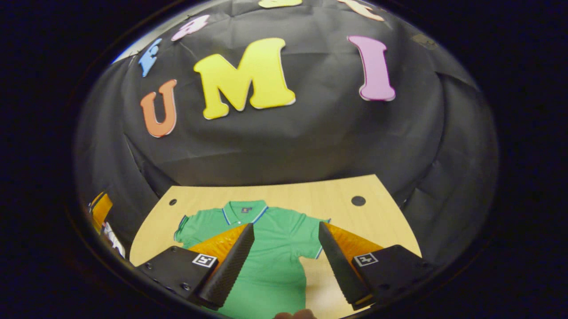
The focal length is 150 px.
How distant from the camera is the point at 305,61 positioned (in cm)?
33.0

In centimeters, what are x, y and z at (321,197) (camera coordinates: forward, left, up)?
(49.9, -13.8, -14.6)

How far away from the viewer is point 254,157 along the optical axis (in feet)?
1.75

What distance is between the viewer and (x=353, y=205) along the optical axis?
0.43 meters

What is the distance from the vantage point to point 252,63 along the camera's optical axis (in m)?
0.35

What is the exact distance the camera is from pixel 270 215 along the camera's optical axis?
45.4cm

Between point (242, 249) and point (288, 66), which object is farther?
point (288, 66)

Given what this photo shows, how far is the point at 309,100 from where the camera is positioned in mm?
398

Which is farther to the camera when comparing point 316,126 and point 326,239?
point 316,126

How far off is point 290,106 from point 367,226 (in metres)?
0.48

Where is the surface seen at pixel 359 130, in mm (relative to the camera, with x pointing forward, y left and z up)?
(434, -261, 131)

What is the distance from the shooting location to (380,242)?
0.873 ft

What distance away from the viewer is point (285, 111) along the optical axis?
0.43 meters

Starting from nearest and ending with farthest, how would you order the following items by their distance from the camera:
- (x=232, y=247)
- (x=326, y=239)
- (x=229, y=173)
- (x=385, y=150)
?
(x=232, y=247), (x=326, y=239), (x=385, y=150), (x=229, y=173)

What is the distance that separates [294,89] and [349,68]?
20.2 cm

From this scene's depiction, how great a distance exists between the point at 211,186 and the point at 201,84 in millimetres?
553

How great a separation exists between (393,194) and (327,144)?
508 millimetres

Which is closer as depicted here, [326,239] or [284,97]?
[326,239]

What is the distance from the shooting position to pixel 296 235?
365 millimetres

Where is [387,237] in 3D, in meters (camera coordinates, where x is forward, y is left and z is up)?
(0.270, -0.293, -0.241)

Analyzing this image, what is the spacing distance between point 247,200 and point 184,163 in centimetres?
38.3

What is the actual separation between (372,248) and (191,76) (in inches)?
28.20

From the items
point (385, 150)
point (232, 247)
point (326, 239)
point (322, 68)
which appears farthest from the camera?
point (385, 150)
